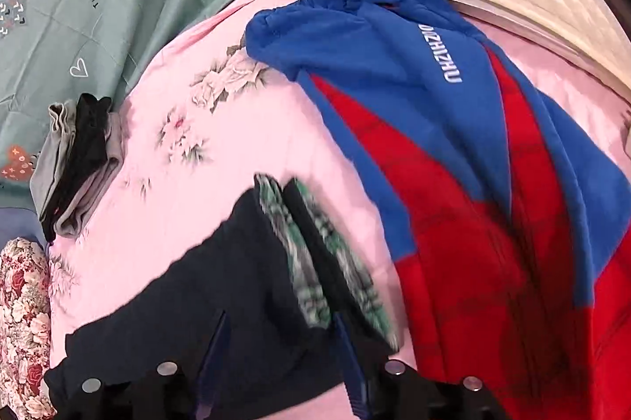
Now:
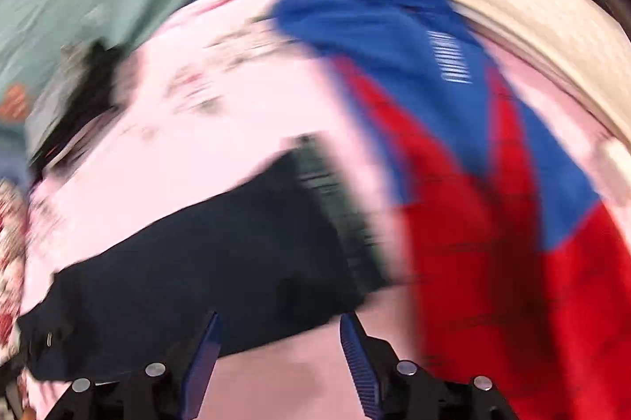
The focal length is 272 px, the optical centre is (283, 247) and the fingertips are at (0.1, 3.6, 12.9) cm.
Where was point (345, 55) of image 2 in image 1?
[320, 76]
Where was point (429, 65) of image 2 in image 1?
[424, 67]
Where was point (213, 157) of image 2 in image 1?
[202, 209]
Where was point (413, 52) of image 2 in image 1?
[399, 56]
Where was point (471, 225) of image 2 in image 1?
[489, 267]
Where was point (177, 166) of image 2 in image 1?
[171, 220]
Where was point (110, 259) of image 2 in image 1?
[121, 317]
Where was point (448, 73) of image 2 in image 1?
[445, 73]
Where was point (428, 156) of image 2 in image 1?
[431, 184]
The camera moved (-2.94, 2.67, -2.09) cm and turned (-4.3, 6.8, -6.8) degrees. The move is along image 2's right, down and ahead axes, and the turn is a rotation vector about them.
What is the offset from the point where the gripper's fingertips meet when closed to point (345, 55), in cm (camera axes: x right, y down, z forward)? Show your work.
Same point in image 1: (320, 76)
Lens distortion: too large to triangulate
Estimated depth: about 21.2 cm
Right of the camera: about 6.1 cm
Down from the camera: about -18.8 cm
Offset = (right, down, depth) - fingertips = (6.1, -18.8, 21.2) - (0.1, 3.6, 12.9) = (6.0, -22.4, 8.3) cm
Between the fingers? no
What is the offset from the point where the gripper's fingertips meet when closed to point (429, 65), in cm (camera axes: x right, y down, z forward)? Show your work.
Same point in image 1: (424, 67)
Lens distortion: too large to triangulate
Estimated depth: about 17.2 cm
Right of the camera: about 12.8 cm
Down from the camera: about -16.0 cm
Offset = (right, down, depth) - fingertips = (12.8, -16.0, 17.2) - (0.1, 3.6, 12.9) = (12.7, -19.6, 4.3) cm
Between the fingers? no
